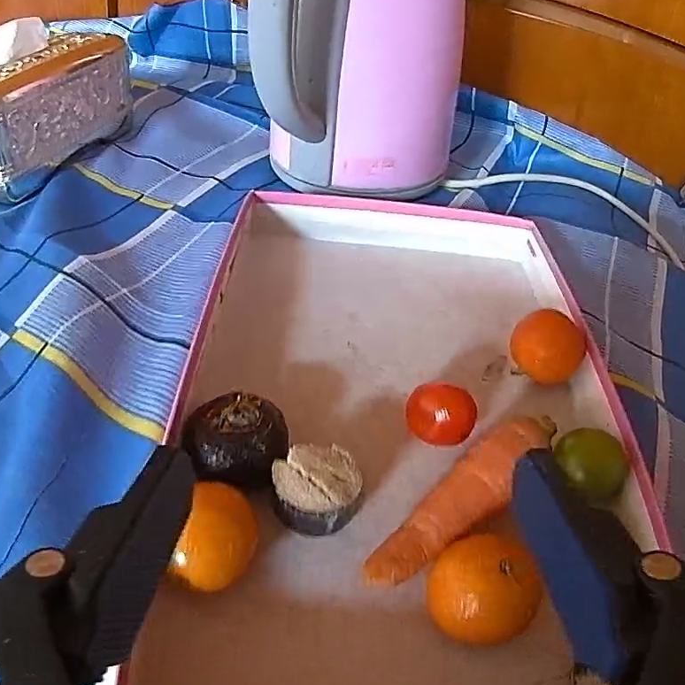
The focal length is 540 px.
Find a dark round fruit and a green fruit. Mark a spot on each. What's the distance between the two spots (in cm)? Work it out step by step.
Dark round fruit: pixel (234, 435), depth ≈ 19.7 cm
Green fruit: pixel (588, 456), depth ≈ 20.2 cm
Offset across the image ≈ 14.2 cm
Depth offset = 20.2 − 19.7 = 0.5 cm
Distance = √(offset across the image² + depth offset²) = √(14.2² + 0.5²) = 14.2 cm
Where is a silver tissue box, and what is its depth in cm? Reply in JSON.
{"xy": [3, 124], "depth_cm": 32.9}
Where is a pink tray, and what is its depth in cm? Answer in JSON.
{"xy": [338, 304], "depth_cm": 30.0}
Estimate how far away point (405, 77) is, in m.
0.336
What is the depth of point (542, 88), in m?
0.494
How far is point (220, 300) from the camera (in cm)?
26.7
